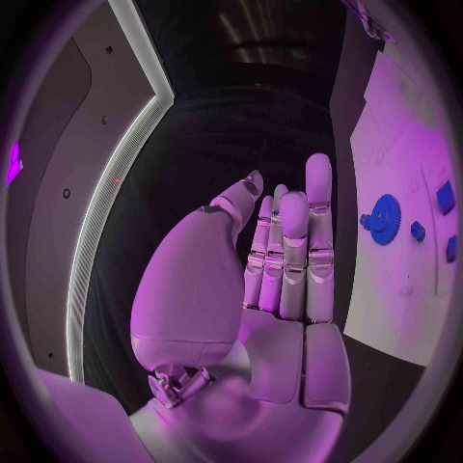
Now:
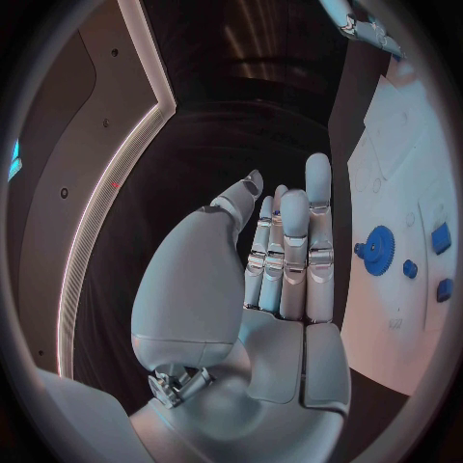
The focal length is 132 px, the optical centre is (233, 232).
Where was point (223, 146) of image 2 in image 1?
[224, 131]
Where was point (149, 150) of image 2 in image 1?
[150, 143]
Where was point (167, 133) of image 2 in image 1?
[166, 124]
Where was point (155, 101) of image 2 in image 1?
[153, 94]
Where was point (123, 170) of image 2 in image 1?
[125, 164]
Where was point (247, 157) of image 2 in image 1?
[248, 141]
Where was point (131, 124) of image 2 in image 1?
[130, 119]
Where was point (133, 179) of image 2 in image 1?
[135, 173]
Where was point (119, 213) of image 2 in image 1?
[122, 208]
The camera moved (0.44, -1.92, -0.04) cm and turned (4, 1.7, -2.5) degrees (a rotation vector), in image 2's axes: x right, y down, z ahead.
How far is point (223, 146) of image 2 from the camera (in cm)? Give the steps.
Match in image 1: (224, 131)
Lens distortion: too large to triangulate
Estimated depth ~ 87.2 cm
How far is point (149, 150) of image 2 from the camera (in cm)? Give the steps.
Match in image 1: (150, 143)
Lens distortion: too large to triangulate
Estimated depth ~ 103.7 cm
